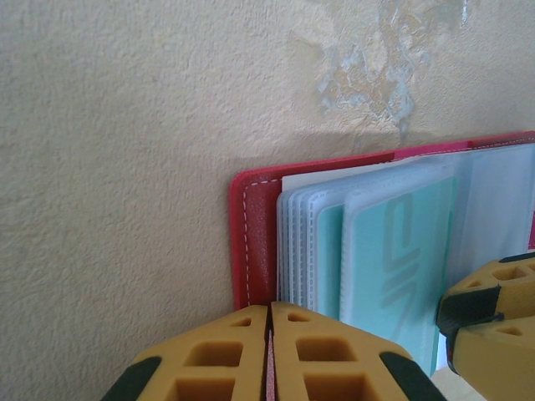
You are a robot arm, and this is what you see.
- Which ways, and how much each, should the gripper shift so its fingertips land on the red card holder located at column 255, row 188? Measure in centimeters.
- left by 0.3 cm / up by 3.7 cm / forward by 0.8 cm
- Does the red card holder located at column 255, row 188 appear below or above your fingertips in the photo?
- above
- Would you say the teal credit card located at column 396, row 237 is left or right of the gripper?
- right
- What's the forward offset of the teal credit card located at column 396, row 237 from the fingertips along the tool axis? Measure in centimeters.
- 1.4 cm
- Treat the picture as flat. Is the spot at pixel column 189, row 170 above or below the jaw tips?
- above
